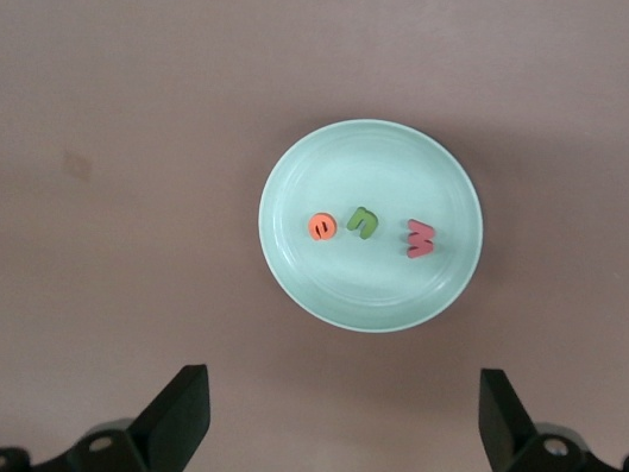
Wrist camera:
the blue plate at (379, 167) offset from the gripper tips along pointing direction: 25.3 centimeters
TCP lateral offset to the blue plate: 1.4 centimeters to the right
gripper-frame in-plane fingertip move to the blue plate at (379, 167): 1.4 centimeters to the right, 6.9 centimeters up
